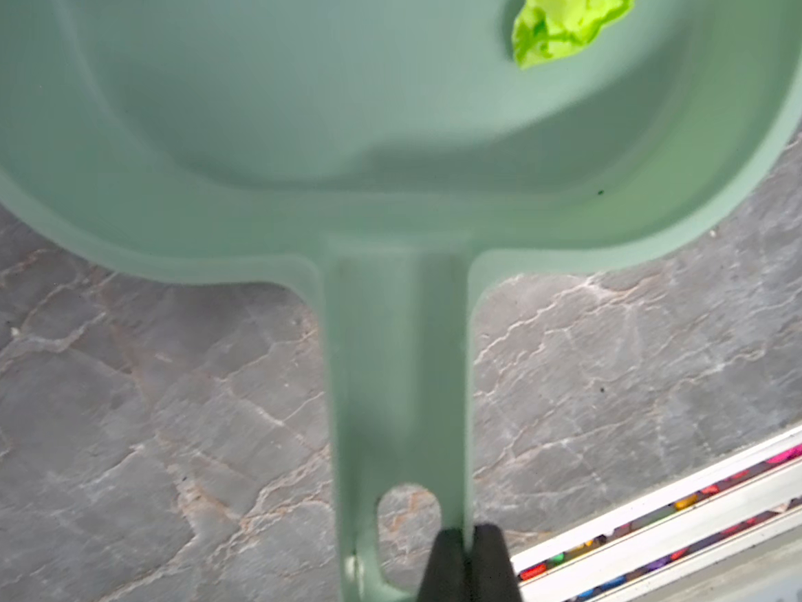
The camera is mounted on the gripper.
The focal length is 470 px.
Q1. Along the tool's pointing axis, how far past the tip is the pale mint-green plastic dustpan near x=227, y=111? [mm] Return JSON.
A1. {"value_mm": 44}

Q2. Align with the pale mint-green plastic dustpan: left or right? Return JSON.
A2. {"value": "left"}

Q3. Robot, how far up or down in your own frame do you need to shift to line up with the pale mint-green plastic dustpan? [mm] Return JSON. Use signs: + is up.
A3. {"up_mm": 76}

